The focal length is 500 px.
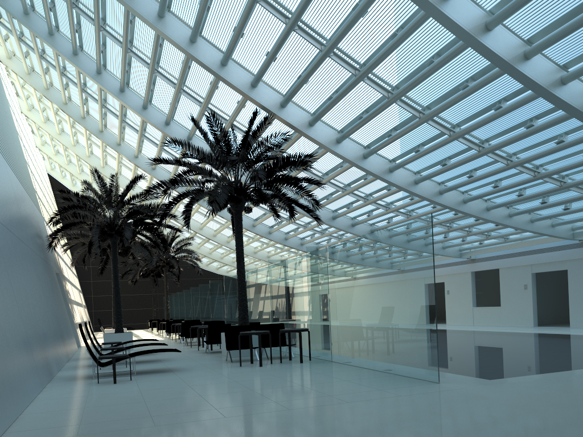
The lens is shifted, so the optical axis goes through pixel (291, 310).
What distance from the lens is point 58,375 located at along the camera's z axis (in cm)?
1121

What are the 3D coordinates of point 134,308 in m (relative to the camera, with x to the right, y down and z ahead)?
(-13.36, -0.18, 42.12)

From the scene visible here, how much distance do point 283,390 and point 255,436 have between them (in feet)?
8.93

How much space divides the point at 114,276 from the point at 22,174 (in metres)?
4.73

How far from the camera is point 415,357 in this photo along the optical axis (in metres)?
8.27

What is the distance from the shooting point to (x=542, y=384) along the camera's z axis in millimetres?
7213

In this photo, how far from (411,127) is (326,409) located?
29.8 feet

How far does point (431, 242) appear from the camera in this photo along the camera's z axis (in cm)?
772

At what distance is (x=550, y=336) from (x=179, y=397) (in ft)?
44.3

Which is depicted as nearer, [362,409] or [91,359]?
[362,409]

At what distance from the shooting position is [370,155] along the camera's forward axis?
14690 millimetres

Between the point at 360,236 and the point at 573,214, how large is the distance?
11.2 meters

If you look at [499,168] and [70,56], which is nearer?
[499,168]

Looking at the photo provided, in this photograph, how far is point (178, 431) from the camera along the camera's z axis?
17.6ft

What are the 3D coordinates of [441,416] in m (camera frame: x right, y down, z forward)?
(1.67, 1.17, 5.52)

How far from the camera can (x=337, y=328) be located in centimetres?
1104

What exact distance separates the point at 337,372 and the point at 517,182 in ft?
28.2

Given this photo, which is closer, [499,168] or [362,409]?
[362,409]

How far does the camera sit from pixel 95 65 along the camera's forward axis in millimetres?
18024

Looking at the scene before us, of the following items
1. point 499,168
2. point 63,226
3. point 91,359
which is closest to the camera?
point 499,168

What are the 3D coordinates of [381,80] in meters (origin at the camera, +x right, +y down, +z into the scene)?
(2.15, -5.50, 11.84)

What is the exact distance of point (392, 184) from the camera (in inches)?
605

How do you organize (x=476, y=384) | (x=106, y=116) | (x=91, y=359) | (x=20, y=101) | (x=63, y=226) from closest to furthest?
1. (x=476, y=384)
2. (x=91, y=359)
3. (x=63, y=226)
4. (x=106, y=116)
5. (x=20, y=101)
